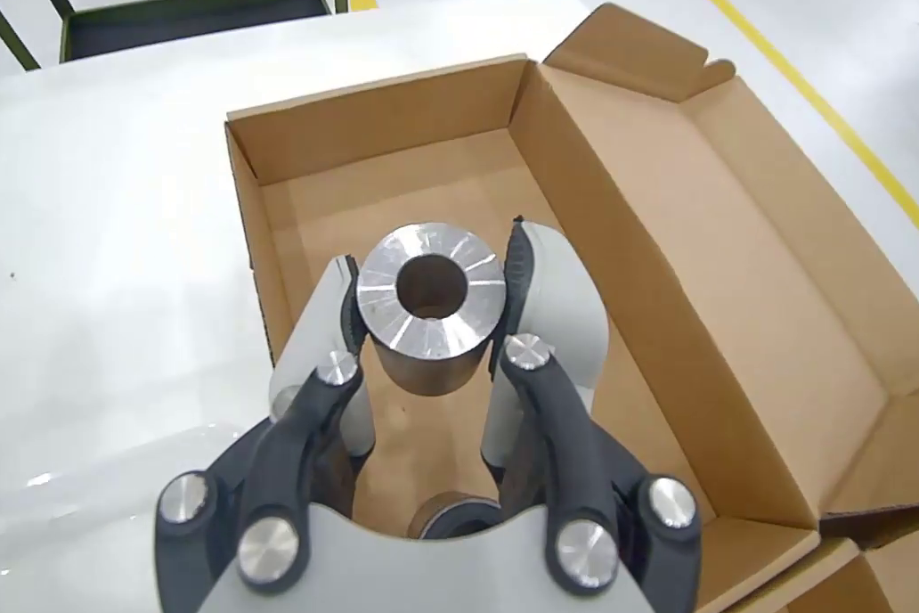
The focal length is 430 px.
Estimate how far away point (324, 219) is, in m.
0.30
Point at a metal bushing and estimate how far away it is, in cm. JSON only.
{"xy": [419, 329], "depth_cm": 10.8}
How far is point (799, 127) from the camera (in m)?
1.26
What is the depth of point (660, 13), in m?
1.46
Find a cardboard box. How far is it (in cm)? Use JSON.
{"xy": [776, 368], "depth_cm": 22.0}
